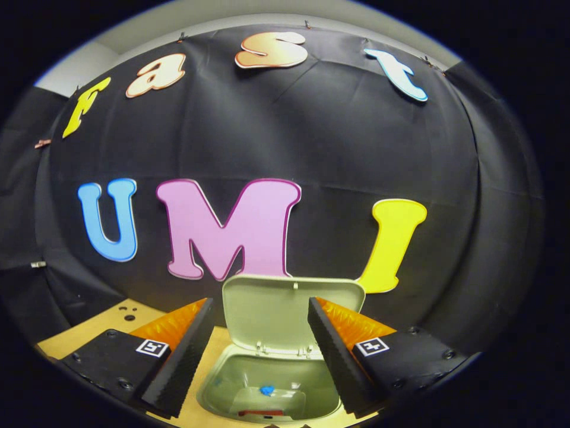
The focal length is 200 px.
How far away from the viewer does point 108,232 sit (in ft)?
1.39

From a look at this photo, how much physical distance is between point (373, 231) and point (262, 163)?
0.30 metres

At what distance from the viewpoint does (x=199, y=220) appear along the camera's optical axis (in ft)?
1.38

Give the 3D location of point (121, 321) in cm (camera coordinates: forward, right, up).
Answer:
(45.2, -68.2, -52.6)

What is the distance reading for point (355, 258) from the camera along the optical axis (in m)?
0.43

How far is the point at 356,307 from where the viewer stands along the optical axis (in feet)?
0.71

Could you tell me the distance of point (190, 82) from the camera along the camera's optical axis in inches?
13.48

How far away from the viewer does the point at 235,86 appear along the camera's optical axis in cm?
35.2

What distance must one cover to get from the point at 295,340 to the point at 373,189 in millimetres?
365

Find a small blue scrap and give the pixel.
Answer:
[267, 390]

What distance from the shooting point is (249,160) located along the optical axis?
0.39m

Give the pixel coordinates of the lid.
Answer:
(270,315)

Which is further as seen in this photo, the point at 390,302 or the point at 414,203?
the point at 390,302

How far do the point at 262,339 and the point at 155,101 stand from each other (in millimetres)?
672

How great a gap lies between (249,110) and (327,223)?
0.34 metres

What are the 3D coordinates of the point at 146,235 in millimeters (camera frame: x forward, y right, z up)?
(435, -391, -66)

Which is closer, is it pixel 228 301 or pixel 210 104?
pixel 228 301

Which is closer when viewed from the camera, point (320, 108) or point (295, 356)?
point (295, 356)

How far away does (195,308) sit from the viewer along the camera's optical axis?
11.3 cm
